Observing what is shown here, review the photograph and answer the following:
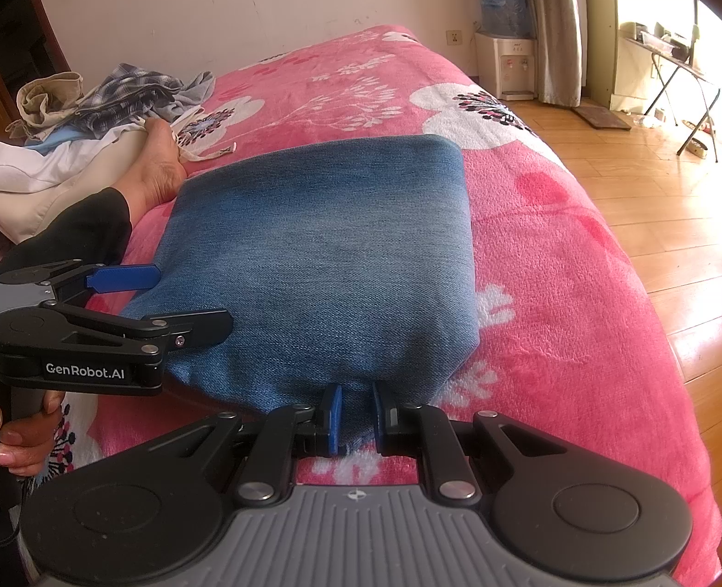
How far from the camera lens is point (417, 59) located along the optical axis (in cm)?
53.5

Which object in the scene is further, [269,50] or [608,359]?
[269,50]

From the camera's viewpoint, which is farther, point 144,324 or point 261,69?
point 261,69

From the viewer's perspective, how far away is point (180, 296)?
186 mm

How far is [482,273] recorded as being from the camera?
0.203m

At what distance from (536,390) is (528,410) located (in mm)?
12

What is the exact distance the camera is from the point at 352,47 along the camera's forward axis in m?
0.733

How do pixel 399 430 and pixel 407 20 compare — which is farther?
pixel 407 20

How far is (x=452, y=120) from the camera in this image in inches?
13.40

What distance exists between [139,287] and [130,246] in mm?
201

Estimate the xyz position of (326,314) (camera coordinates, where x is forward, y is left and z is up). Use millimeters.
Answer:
(159, 16, -10)

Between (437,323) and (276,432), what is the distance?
89 millimetres

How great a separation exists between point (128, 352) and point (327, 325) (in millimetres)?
89

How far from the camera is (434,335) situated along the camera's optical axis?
0.146 m

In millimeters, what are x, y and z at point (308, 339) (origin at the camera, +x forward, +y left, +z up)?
(154, 24, -21)

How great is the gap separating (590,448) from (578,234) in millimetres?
150

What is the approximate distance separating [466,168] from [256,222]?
18.4cm

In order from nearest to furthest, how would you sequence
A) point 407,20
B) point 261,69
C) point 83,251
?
point 83,251 < point 261,69 < point 407,20

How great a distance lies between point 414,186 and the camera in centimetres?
20.0

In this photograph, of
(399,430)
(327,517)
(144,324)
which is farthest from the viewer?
(144,324)

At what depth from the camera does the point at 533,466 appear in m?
0.060

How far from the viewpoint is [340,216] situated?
7.67 inches

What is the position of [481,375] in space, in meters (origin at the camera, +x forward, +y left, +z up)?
(0.164, -0.062, -0.041)
